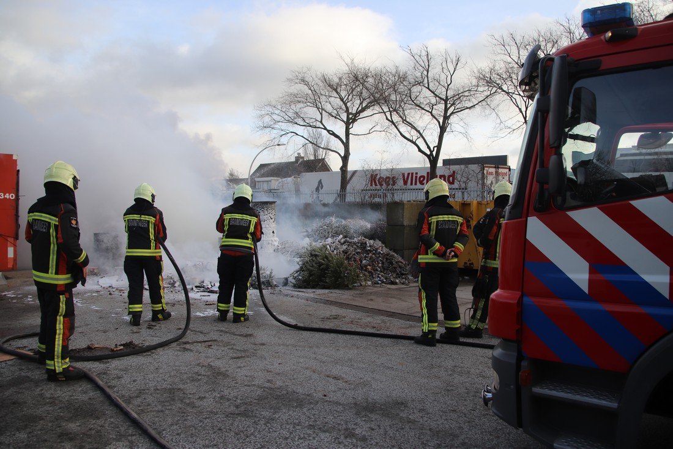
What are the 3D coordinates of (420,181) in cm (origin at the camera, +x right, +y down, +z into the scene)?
(555, -283, 3191)

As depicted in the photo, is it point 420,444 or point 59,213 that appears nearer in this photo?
point 420,444

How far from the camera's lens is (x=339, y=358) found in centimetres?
510

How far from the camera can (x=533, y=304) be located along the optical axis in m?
2.65

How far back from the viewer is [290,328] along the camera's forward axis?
6402 millimetres

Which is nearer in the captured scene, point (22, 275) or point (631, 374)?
point (631, 374)

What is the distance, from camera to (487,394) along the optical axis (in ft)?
9.95

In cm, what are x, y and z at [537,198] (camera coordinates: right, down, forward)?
(110, -14, 265)

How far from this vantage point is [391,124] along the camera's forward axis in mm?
26250

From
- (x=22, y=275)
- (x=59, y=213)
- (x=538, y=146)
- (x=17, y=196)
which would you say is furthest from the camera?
(x=22, y=275)

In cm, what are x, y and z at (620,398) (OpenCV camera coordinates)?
(139, 85, 238)

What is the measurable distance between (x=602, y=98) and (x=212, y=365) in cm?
403

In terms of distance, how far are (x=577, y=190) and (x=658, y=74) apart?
2.24 ft

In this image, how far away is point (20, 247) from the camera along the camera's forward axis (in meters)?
11.6

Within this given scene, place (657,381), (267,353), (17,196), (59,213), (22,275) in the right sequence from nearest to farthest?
(657,381) → (59,213) → (267,353) → (17,196) → (22,275)

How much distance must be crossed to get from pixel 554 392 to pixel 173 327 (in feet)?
16.8

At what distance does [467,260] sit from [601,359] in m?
8.78

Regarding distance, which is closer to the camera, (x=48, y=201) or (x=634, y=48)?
(x=634, y=48)

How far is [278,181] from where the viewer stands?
45.8 metres

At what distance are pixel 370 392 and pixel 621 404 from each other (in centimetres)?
218

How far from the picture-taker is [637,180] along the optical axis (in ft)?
8.13

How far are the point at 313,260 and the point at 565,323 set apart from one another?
25.4 feet

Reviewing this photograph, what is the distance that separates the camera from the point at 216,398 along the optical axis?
395 cm
